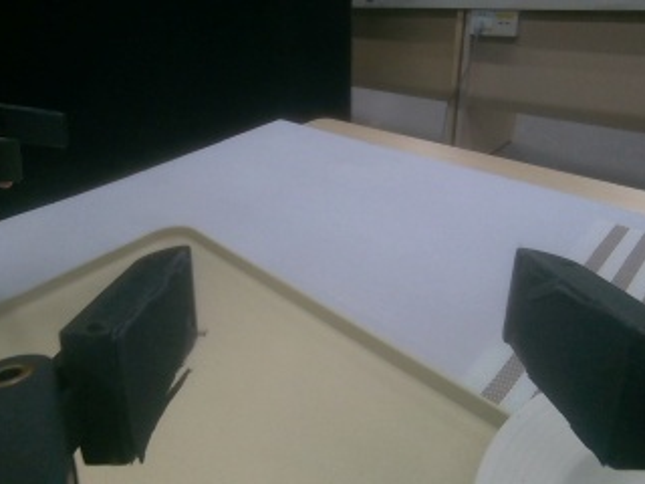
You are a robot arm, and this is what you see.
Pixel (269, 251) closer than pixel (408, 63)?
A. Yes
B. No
A.
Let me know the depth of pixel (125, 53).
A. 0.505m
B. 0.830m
B.
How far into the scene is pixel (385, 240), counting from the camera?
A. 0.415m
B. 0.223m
A.
